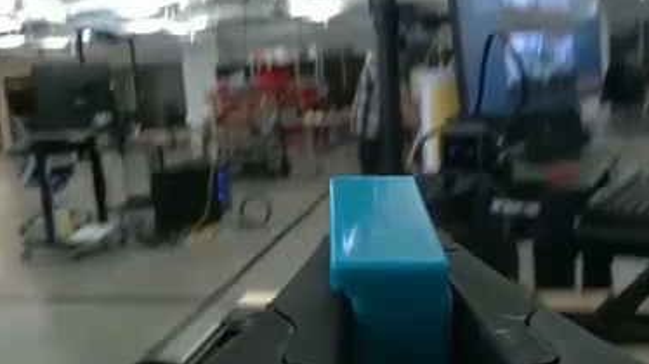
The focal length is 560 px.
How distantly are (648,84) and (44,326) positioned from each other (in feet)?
16.38

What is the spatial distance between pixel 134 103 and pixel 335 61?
6.393ft

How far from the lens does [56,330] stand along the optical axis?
9.595 feet

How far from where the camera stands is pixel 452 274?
0.08 metres

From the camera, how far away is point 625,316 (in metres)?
0.68

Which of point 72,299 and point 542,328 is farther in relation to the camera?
point 72,299

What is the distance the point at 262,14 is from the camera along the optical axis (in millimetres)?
5232

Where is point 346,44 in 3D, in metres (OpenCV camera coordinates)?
(0.204, -1.308, 5.263)

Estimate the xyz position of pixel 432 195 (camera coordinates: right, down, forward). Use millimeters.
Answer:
(103, 12, 533)

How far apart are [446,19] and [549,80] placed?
332mm

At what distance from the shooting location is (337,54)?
17.314ft

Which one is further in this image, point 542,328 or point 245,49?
point 245,49

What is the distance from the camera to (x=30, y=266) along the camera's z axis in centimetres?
390.8

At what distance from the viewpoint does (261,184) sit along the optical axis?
5.41 metres

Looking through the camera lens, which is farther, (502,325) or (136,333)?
(136,333)

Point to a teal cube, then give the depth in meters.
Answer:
(386, 286), 0.075 meters

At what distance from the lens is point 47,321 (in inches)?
120.05

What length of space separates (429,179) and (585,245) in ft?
1.72
